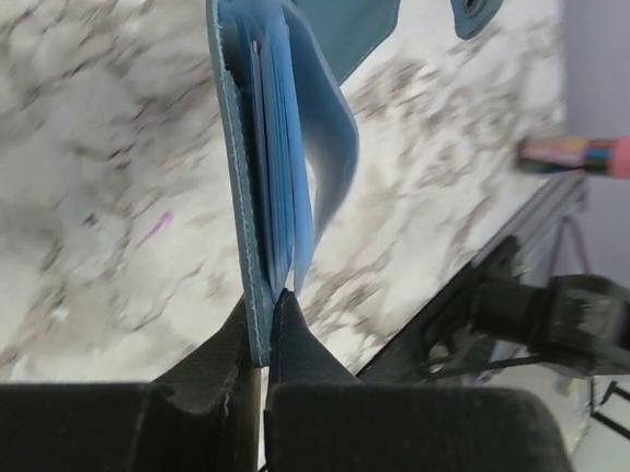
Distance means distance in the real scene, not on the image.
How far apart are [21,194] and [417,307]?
33.9 centimetres

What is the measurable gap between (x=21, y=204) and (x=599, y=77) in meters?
0.666

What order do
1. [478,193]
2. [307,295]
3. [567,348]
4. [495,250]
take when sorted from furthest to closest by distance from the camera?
[495,250] → [478,193] → [567,348] → [307,295]

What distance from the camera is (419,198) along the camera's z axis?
417 mm

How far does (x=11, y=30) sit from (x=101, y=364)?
0.158m

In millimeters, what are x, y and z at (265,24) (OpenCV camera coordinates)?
(-10, -43, 97)

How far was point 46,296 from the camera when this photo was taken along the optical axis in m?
0.212

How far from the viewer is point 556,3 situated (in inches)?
21.99

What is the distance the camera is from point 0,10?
18.5 centimetres

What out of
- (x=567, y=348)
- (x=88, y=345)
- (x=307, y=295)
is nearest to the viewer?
(x=88, y=345)

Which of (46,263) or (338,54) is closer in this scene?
(338,54)

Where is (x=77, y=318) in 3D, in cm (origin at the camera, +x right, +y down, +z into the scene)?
(-11.6, 4.0, 22.4)

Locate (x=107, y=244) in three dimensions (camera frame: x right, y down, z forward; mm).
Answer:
(-103, 4, 230)

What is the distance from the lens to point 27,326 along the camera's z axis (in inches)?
8.21

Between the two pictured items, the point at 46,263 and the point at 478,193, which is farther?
the point at 478,193

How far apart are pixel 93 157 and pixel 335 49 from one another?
127mm

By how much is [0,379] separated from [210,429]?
0.212 metres

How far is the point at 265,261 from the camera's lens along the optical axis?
0.100 m

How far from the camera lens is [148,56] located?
0.759 feet

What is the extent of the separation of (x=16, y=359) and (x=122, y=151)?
0.354 ft

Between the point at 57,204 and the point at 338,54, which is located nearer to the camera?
the point at 338,54

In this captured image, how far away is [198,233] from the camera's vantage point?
26.6cm

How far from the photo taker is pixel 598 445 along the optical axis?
226.5 cm
